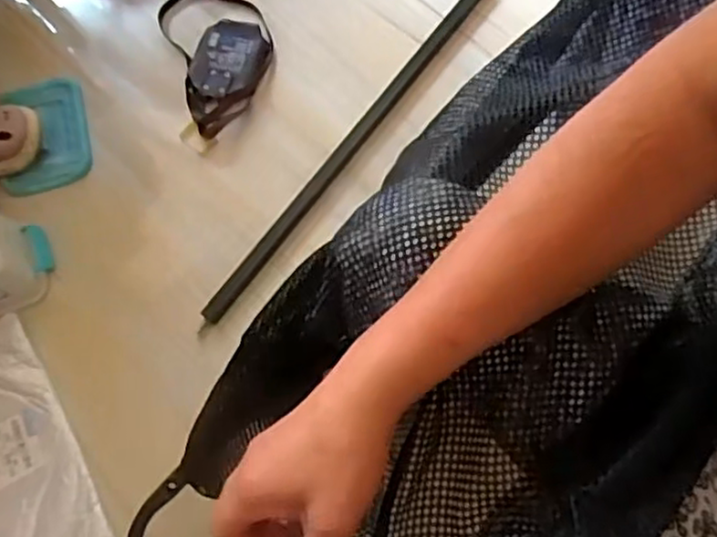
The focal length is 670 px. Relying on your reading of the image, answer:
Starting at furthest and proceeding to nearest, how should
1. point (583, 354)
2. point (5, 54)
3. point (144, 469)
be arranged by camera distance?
point (5, 54)
point (144, 469)
point (583, 354)

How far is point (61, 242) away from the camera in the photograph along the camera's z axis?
952 millimetres

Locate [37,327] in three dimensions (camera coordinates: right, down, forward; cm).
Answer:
(-41.8, 7.5, 90.1)

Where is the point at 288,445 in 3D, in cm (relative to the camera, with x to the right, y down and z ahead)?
(-3.4, 8.6, 33.8)

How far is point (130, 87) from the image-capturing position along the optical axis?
3.387 ft

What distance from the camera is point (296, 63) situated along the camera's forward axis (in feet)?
3.261

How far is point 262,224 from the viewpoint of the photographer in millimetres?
948

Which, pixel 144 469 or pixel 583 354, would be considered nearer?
pixel 583 354

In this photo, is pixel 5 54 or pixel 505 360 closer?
pixel 505 360

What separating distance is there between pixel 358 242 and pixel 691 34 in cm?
19.9

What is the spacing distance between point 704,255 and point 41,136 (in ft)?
2.941

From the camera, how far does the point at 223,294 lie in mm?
892

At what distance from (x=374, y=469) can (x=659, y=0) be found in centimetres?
37.8

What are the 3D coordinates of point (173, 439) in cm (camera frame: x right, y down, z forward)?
(-22.4, 20.7, 84.1)

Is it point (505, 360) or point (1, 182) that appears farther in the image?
point (1, 182)

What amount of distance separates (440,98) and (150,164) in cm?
43.5

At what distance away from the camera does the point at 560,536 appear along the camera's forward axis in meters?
0.332

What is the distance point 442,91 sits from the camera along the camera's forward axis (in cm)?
96.8

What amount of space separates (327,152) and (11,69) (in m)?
0.519

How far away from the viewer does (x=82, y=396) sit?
871 millimetres

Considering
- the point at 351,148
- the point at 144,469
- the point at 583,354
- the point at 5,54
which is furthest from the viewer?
the point at 5,54

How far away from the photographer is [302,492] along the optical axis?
334mm

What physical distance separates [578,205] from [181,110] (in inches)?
31.69
